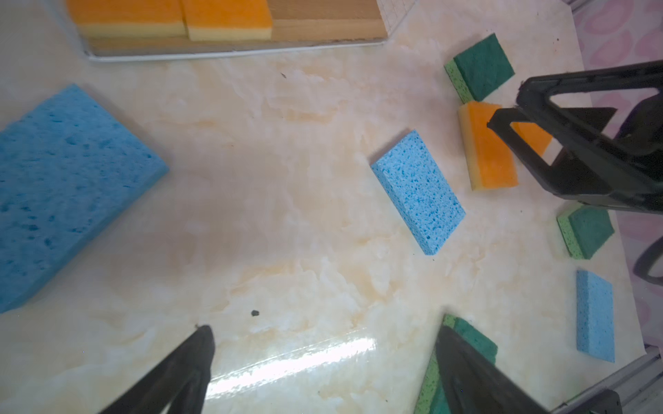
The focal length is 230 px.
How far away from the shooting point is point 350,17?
0.266 m

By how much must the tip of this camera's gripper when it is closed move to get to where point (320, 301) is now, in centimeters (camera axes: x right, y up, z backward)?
(-0.2, -3.3, -12.5)

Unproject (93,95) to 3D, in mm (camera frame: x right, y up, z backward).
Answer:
(-176, 80, -177)

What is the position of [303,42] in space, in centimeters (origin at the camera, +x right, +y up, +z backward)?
(-2.1, 16.1, -24.2)

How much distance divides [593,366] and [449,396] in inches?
19.87

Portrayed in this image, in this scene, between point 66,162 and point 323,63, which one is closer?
point 66,162

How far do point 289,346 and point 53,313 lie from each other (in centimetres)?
16.4

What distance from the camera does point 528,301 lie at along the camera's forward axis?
0.331 metres

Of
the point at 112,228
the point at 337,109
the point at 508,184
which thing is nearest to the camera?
the point at 112,228

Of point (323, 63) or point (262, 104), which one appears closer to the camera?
point (262, 104)

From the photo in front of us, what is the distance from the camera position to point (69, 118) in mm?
157

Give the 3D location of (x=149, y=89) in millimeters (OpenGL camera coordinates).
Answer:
(-143, 91, -191)

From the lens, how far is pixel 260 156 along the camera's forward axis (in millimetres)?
218

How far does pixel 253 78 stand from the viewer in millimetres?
226

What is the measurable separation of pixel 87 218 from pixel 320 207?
173 millimetres

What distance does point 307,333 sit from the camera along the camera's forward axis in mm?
210

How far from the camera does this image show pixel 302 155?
0.768 ft

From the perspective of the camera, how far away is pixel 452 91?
0.335 meters

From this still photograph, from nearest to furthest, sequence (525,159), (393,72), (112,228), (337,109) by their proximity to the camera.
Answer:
(112,228)
(525,159)
(337,109)
(393,72)

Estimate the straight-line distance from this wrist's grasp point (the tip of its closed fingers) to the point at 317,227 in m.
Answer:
0.139

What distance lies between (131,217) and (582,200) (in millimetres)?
345

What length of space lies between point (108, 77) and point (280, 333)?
0.785ft

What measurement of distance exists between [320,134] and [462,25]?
1.065 ft

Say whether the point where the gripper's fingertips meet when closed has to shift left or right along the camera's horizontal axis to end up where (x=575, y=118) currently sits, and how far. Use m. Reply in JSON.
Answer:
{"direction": "right", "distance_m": 0.145}

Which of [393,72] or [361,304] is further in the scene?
[393,72]

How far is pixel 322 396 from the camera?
0.682 ft

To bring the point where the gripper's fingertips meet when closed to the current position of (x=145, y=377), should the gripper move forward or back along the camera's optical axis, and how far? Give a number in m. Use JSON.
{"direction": "back", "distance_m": 0.026}
